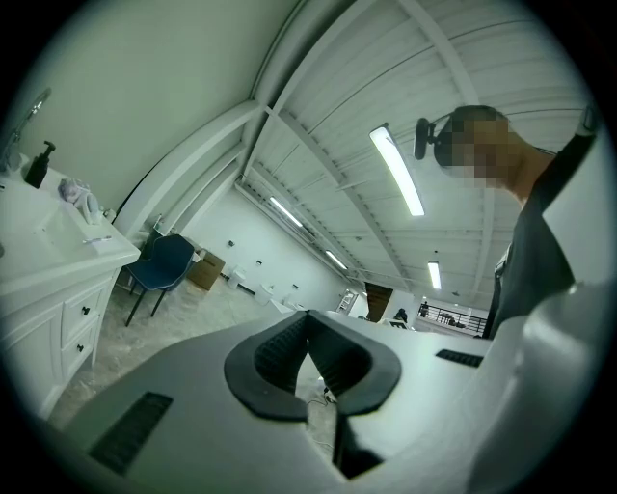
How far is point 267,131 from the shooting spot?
71.68 inches

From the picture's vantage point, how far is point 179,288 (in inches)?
65.73

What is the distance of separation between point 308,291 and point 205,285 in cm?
374.4

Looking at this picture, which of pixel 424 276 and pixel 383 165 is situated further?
pixel 424 276

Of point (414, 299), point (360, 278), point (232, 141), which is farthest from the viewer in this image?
point (360, 278)

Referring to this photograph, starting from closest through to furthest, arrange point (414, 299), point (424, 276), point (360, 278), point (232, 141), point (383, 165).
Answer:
point (383, 165) → point (232, 141) → point (424, 276) → point (414, 299) → point (360, 278)

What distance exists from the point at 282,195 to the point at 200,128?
7.598ft

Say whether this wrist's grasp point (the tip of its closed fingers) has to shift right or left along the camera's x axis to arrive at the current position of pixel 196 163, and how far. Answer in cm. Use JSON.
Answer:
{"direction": "left", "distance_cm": 141.6}

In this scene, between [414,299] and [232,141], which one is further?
[414,299]

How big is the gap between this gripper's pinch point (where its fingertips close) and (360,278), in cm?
514.5

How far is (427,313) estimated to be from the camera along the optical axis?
10.760 ft

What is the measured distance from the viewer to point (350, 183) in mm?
1901

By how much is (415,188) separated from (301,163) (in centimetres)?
183.6

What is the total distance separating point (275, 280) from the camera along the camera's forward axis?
470.3 centimetres

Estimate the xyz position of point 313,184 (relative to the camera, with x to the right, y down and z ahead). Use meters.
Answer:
(0.160, -1.105, 2.683)

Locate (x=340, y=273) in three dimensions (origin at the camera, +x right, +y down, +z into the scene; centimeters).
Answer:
(131.7, 118.3, 525.2)

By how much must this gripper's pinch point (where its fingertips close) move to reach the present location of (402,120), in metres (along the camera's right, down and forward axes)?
(0.935, -1.240, 0.887)

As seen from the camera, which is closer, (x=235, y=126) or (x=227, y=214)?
(x=235, y=126)

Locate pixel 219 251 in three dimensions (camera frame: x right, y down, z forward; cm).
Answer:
(-249.1, 27.4, 382.8)

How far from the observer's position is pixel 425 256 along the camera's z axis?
246.5 cm

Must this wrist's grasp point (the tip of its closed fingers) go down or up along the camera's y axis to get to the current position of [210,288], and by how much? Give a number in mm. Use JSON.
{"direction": "down", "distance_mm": 896}

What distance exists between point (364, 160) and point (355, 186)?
52.3cm

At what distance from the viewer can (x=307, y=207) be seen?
11.759ft

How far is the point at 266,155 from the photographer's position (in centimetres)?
262.8

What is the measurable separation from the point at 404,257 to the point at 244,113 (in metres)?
3.89

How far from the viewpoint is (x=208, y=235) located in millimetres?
3642

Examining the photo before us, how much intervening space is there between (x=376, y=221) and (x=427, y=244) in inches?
41.78
